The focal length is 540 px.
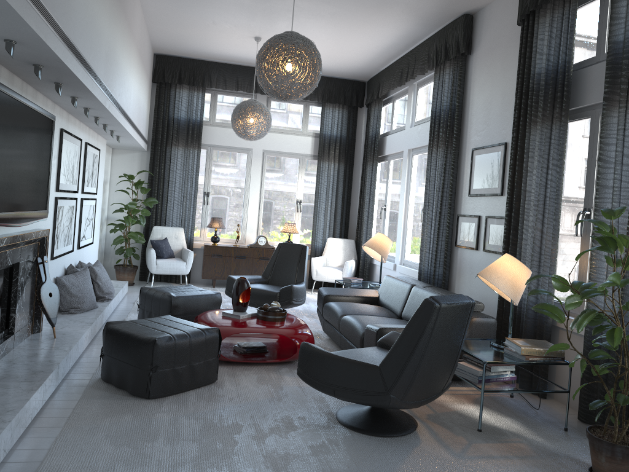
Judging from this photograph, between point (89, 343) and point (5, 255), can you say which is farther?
point (89, 343)

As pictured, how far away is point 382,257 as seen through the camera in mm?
6133

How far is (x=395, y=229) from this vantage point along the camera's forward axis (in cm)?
734

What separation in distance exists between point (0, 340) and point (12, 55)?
1.83 meters

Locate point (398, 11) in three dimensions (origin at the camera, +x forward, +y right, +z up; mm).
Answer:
(5557, 862, 2069)

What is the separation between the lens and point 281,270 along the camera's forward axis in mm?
6162

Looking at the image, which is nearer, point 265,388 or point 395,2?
point 265,388

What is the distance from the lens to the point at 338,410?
3260 mm

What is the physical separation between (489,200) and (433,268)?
105 centimetres

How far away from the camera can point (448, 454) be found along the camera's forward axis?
2809mm

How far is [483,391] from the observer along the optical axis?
3.15 metres

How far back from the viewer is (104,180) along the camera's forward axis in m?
7.44

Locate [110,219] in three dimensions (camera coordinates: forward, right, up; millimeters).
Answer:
(7892, -2962, -80)

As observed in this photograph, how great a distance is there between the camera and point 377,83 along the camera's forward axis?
7.90m

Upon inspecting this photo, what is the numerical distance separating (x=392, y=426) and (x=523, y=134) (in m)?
2.54

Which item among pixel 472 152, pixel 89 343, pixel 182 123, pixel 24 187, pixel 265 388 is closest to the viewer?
pixel 24 187

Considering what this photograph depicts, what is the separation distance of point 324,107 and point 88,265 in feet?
14.1

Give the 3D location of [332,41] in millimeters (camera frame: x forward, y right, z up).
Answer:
(6703, 216, 2125)

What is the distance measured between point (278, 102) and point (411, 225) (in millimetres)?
3030

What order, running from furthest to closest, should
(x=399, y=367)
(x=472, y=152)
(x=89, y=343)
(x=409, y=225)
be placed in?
(x=409, y=225) → (x=472, y=152) → (x=89, y=343) → (x=399, y=367)

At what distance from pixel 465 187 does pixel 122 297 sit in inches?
159

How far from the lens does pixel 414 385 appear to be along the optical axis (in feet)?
9.24

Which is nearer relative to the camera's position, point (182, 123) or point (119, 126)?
point (119, 126)
